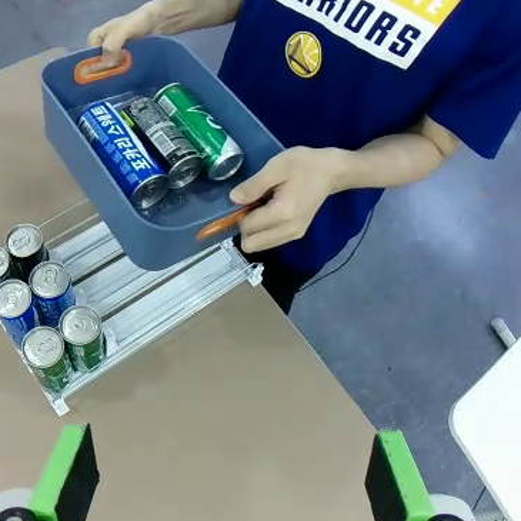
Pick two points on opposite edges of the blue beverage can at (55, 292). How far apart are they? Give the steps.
True size ≈ 4.9 cm
Opposite edges: (34, 298), (72, 289)
Apparent size = √((72 - 34)² + (298 - 289)²) = 39 px
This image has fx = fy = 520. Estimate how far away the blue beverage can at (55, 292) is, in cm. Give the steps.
Depth = focal length × true size / apparent size = 520 × 4.9 / 39 = 65.3 cm
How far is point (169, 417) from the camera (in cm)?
71.9
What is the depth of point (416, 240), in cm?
205.7
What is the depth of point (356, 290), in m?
1.911
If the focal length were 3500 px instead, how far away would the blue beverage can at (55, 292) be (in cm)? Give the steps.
Depth = focal length × true size / apparent size = 3500 × 4.9 / 39 = 439.7 cm
